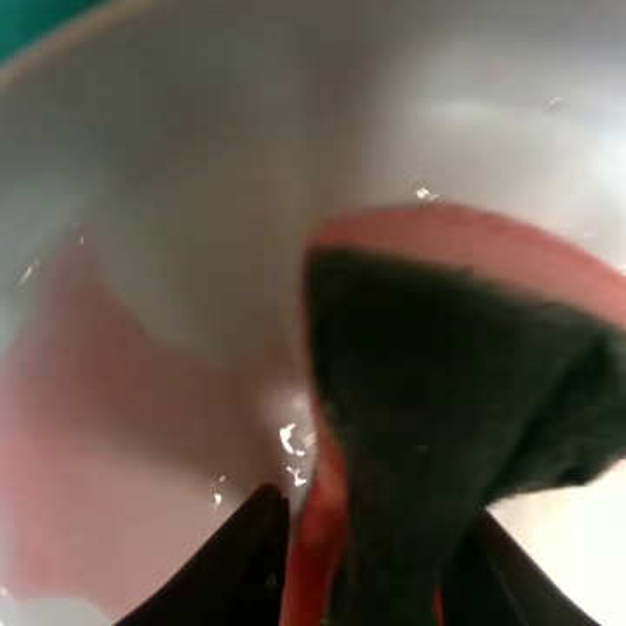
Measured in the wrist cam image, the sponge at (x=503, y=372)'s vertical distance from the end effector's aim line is 24 mm up.
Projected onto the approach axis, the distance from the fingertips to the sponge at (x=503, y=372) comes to 7 mm.
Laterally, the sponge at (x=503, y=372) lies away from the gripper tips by 23 mm to the right.
